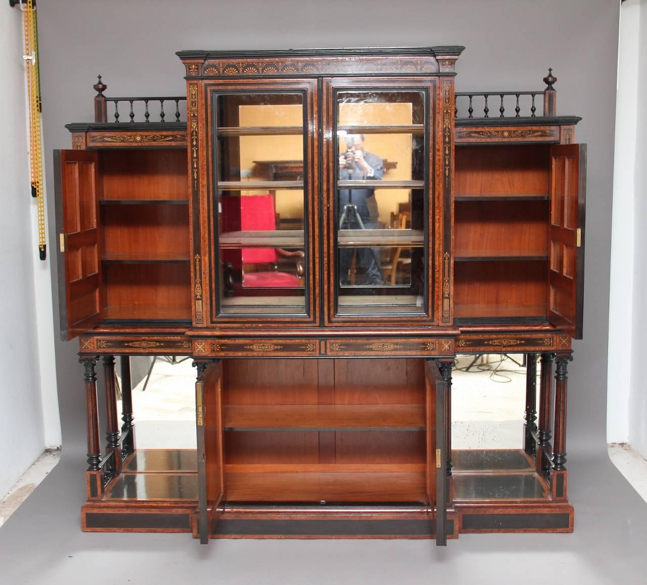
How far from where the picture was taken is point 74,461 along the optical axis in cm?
450

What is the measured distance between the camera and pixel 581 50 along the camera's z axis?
421cm

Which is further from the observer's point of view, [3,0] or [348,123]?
[3,0]

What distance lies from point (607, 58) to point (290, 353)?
248 centimetres

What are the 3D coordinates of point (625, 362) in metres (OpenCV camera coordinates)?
(1.86, 0.43, 4.62)

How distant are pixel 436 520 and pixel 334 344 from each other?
2.99ft

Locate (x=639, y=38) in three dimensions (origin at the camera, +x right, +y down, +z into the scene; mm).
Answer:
(1811, -1457, 4309)

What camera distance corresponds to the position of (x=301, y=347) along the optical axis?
3.55m

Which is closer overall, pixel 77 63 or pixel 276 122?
pixel 276 122

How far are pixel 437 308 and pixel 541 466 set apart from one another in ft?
3.81

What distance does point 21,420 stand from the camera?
4383 mm

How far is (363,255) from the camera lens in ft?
11.8

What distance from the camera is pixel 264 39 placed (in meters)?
4.18

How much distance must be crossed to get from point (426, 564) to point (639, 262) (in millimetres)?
2270

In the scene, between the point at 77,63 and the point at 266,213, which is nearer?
the point at 266,213

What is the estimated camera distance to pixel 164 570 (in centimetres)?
336

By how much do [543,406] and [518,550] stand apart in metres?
0.86

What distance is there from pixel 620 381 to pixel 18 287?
365 cm

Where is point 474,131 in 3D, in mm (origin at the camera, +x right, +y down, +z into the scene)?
(731, -783, 3641)

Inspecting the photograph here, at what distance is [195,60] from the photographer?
134 inches

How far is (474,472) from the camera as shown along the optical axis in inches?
158
